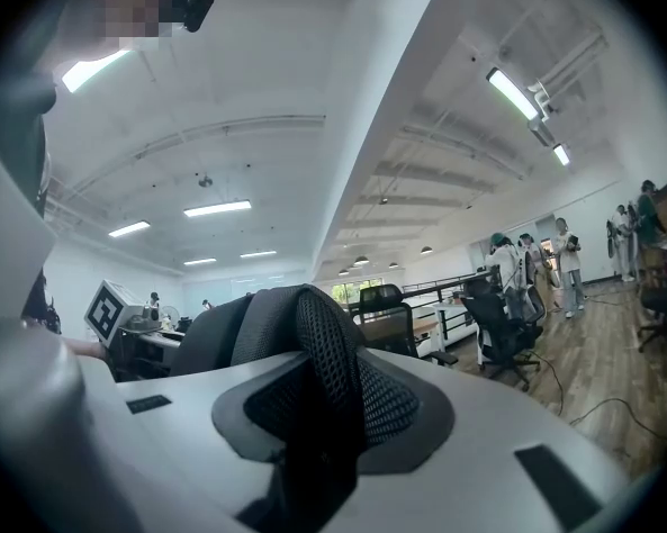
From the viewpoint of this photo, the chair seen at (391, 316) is 1.31 metres away.
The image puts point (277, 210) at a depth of 4.48 metres.
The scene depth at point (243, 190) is 3.34 metres.
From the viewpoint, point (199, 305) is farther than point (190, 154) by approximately 3.00 metres.
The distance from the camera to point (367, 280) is 6.92 metres.
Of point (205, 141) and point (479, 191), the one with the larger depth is point (479, 191).
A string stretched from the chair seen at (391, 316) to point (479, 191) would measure 6.30 metres.
